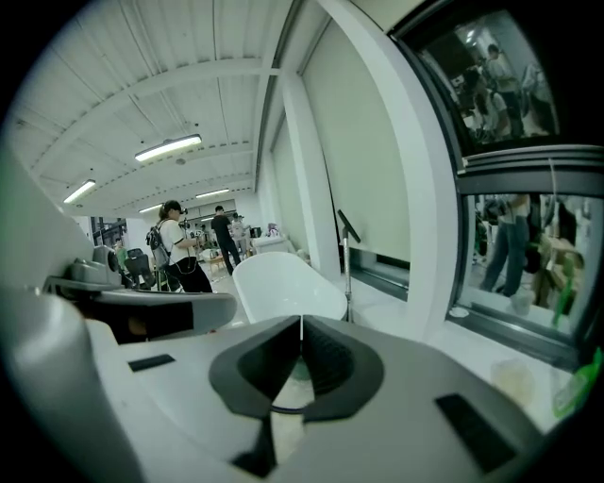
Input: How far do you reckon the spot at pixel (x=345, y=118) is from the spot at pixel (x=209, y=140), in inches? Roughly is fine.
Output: 117 in
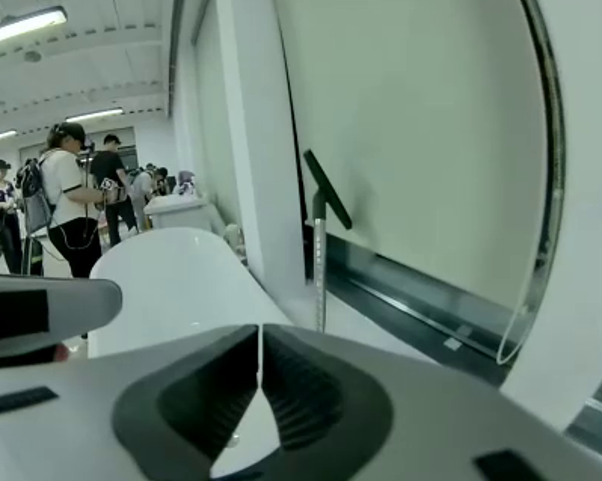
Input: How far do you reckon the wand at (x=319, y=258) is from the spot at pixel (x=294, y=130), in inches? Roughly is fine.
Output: 22 in
